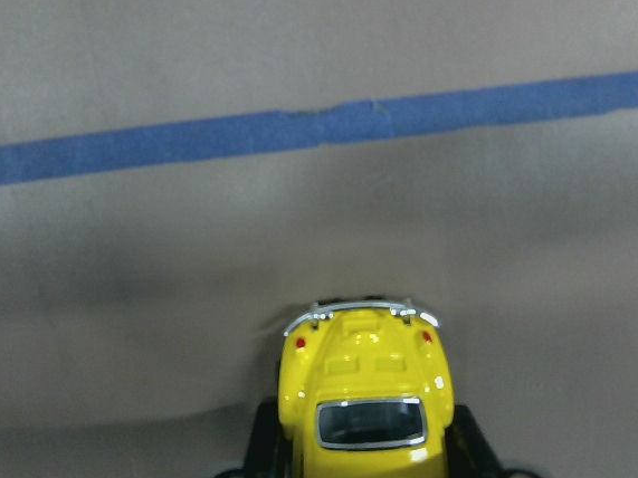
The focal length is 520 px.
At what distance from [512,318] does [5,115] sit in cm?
15.0

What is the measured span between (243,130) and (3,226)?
2.79 inches

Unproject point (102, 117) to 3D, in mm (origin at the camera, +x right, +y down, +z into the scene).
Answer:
(-57, -32, 137)

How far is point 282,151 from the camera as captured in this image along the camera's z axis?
0.14m

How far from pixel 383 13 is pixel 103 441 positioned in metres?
0.15

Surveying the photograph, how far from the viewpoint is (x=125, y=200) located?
142mm

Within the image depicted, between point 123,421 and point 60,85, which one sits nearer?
point 60,85

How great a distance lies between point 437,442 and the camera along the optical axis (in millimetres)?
126

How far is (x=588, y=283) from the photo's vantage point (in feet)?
0.49

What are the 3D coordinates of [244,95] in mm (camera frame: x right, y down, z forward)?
(-20, -38, 136)

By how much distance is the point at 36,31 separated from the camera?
129mm

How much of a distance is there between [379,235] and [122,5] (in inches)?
3.47

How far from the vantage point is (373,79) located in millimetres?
135

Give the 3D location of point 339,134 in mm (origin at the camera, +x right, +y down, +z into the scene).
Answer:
(5, -28, 139)

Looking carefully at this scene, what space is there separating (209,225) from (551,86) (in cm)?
9.9

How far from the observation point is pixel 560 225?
0.14 meters

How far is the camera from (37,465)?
15.9cm

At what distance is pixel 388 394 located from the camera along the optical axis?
128 mm

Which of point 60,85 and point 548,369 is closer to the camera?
point 60,85

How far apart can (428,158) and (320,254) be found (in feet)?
0.13
